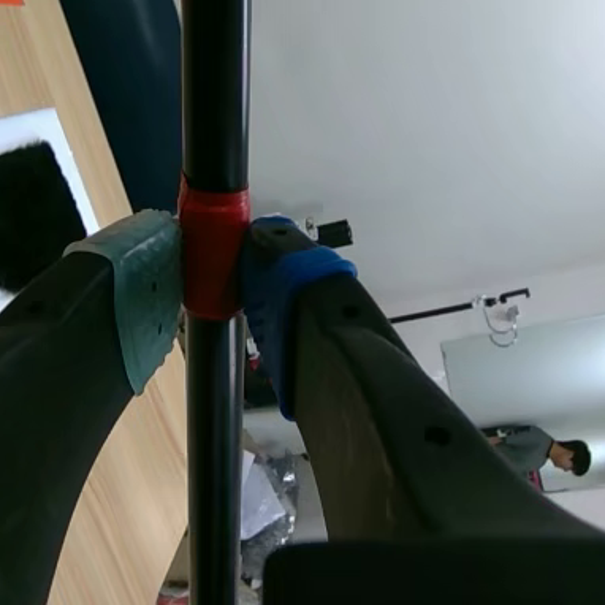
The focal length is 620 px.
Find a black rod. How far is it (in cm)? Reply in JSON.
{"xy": [216, 358], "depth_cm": 11.9}
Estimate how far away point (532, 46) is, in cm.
158.6
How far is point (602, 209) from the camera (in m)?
2.083
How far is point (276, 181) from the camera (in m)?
1.985
